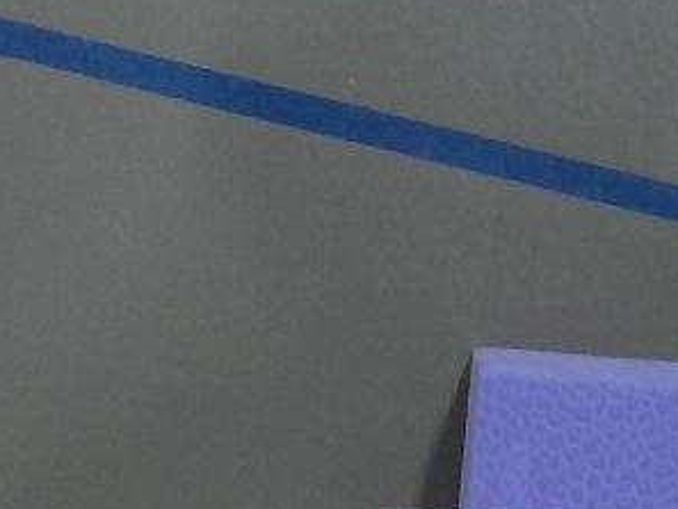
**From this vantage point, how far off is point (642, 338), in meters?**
0.282 m

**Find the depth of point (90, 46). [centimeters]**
29.6 cm

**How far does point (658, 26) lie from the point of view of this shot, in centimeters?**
28.0 cm

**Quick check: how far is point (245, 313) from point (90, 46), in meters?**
0.084 m

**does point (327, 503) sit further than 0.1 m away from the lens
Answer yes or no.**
Yes

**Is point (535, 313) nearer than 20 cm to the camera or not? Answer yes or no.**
No

